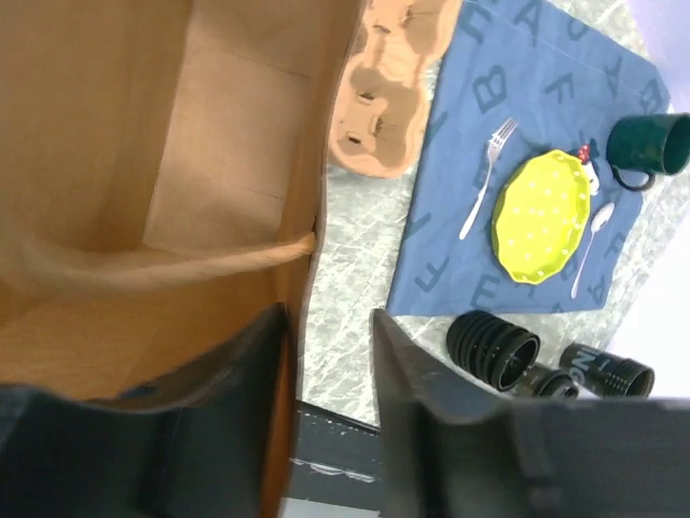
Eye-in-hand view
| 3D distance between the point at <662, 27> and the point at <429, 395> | 0.799 m |
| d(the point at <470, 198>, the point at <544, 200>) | 0.146 m |
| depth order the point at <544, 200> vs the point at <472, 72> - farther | The point at <544, 200> |
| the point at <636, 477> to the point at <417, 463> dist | 0.045 m |
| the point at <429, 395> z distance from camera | 0.072 m |
